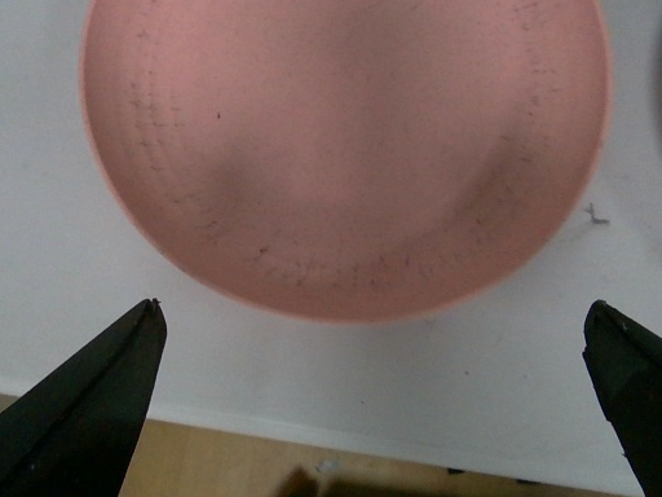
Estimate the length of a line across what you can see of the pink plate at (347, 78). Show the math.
True span ≈ 21.9 cm
Edges: (83, 99), (609, 99)
Span in pixels = 609 − 83 = 526 px
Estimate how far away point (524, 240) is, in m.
0.207
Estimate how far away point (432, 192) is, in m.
0.231
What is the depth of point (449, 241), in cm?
22.3
